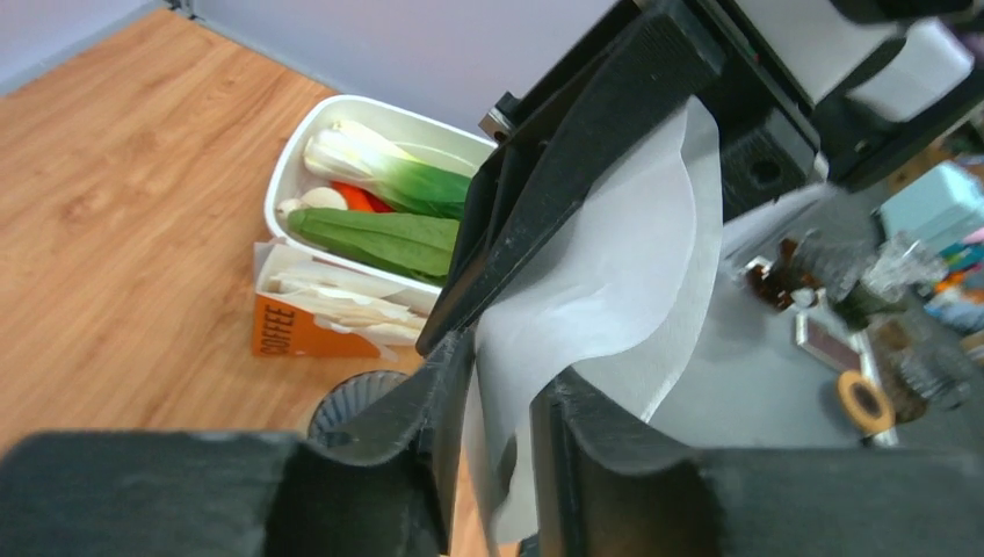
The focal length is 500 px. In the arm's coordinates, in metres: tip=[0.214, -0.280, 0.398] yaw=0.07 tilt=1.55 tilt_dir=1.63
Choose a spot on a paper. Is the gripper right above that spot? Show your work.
Paper: pixel (620, 272)
Going straight down, the gripper lands at: (496, 342)
Offset right in the image ≈ 0.024 m
Offset up in the image ≈ 0.007 m
Image right, in the arm's axes = (cos(yaw), sin(yaw)) = (cos(0.07), sin(0.07)) = (0.998, 0.070)
Image up, in the arm's axes = (-sin(yaw), cos(yaw)) = (-0.070, 0.998)
Move = offset right × image right + offset up × image up = 0.024 × (0.998, 0.070) + 0.007 × (-0.070, 0.998) = (0.023, 0.009) m
Goal = tip + move = (0.214, -0.280) + (0.023, 0.009) = (0.237, -0.271) m
Length of the move = √(0.023² + 0.009²) = 0.025 m
Lined up (within 0.02 m)? 0.025 ≥ 0.02, so no
